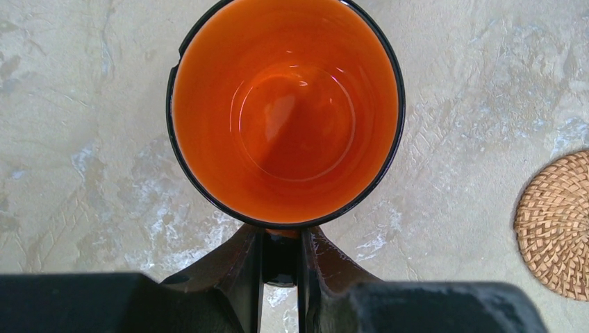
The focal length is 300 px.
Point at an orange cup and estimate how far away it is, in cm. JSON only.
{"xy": [285, 114], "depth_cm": 15.5}
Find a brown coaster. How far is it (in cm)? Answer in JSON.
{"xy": [551, 225], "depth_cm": 20.5}
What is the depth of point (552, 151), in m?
0.21
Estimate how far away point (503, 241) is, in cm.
21.0
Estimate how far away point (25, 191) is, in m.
0.21
